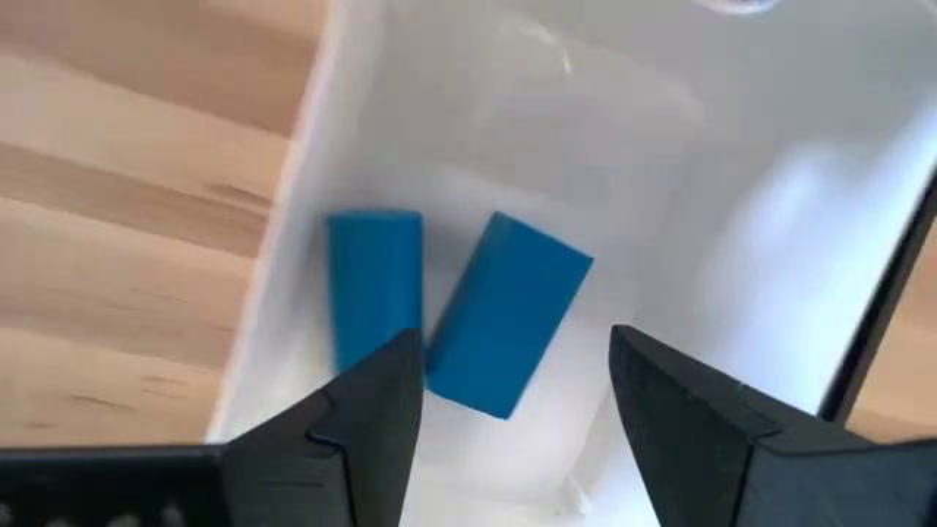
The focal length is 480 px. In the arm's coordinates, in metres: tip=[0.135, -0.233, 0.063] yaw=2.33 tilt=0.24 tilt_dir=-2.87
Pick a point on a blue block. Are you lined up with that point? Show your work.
Blue block: pixel (524, 273)
Going straight down, the gripper lands at: (495, 301)
Offset right in the picture ≈ 0.010 m
Offset up in the picture ≈ 0.009 m
Picture right, in the arm's axes = (cos(yaw), sin(yaw)) = (cos(2.33), sin(2.33)) = (-0.688, 0.725)
Picture up, in the arm's axes = (-sin(yaw), cos(yaw)) = (-0.725, -0.688)
Move = offset right × picture right + offset up × picture up = 0.010 × (-0.688, 0.725) + 0.009 × (-0.725, -0.688) = (-0.013, 0.001) m
Goal = tip + move = (0.135, -0.233) + (-0.013, 0.001) = (0.122, -0.232) m
Length of the move = √((-0.013)² + 0.001²) = 0.013 m
Lined up (within 0.02 m)? 0.013 < 0.02, so yes
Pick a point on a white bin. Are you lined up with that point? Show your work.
White bin: pixel (704, 138)
Going straight down, the gripper lands at: (495, 301)
Offset right in the picture ≈ 0.084 m
Offset up in the picture ≈ 0.055 m
Picture right, in the arm's axes = (cos(yaw), sin(yaw)) = (cos(2.33), sin(2.33)) = (-0.688, 0.725)
Picture up, in the arm's axes = (-sin(yaw), cos(yaw)) = (-0.725, -0.688)
Move = offset right × picture right + offset up × picture up = 0.084 × (-0.688, 0.725) + 0.055 × (-0.725, -0.688) = (-0.098, 0.023) m
Goal = tip + move = (0.135, -0.233) + (-0.098, 0.023) = (0.037, -0.210) m
Length of the move = √((-0.098)² + 0.023²) = 0.101 m
Lined up (within 0.02 m)? 0.101 ≥ 0.02, so no
